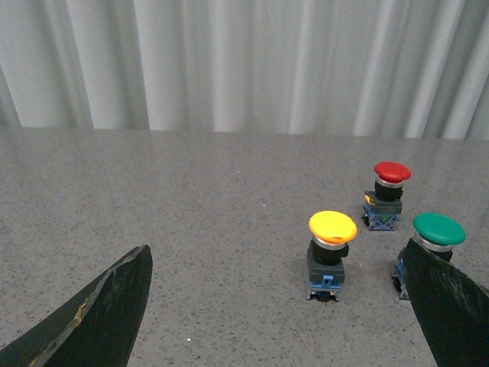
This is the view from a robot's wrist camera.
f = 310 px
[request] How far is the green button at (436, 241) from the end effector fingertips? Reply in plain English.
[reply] Roughly 0.198 m.
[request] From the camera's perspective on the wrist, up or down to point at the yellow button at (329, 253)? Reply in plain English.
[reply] Down, in its own frame.
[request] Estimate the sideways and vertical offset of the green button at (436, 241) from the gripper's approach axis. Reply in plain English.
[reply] Go 0.142 m to the right and 0.086 m down.
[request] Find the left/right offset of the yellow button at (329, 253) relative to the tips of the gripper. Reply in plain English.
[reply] About 0.061 m to the right, I think.
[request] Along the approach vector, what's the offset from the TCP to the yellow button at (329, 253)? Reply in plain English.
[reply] 0.111 m along the approach axis.
